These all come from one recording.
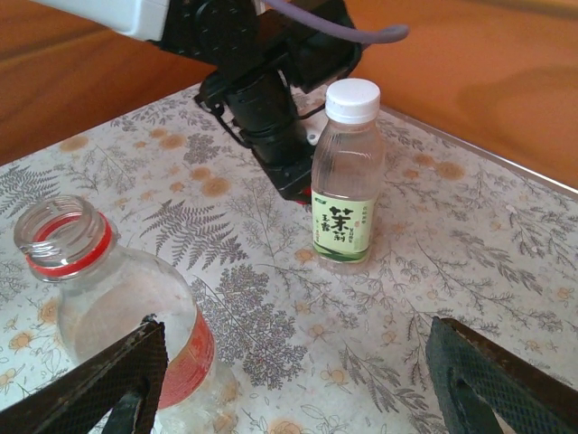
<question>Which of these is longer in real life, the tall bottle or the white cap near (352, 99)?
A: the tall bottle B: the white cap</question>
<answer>A: the tall bottle</answer>
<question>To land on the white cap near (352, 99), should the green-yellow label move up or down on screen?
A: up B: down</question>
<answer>A: up</answer>
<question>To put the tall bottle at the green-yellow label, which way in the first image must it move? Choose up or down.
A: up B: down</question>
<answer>B: down</answer>
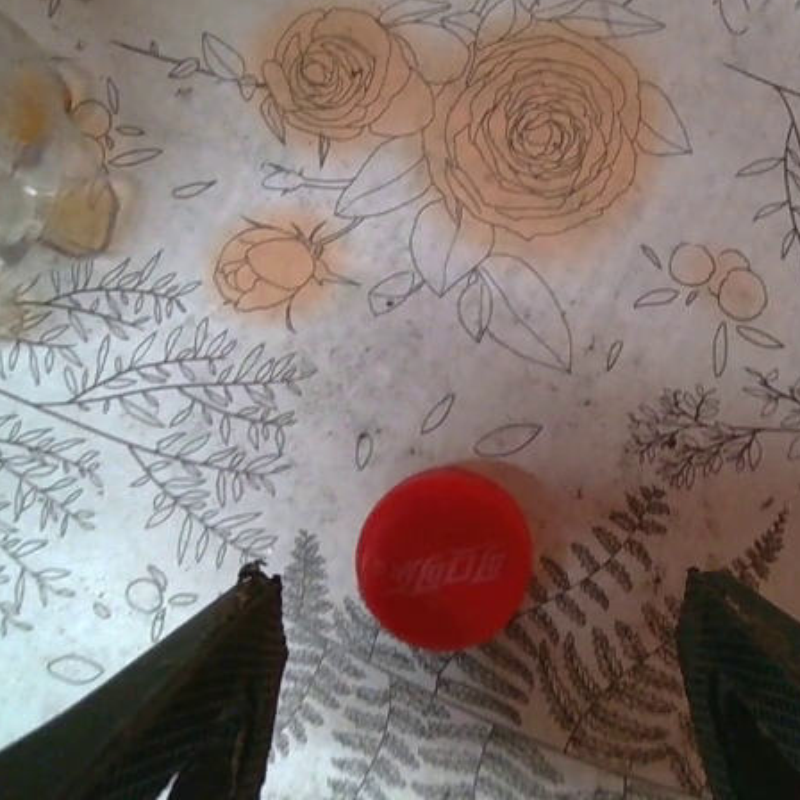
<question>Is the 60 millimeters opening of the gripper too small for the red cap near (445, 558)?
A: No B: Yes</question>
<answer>A: No</answer>
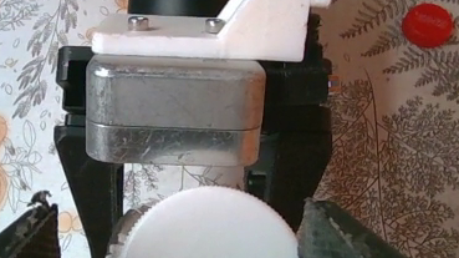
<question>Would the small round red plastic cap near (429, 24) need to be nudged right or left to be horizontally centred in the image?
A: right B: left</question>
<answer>B: left</answer>
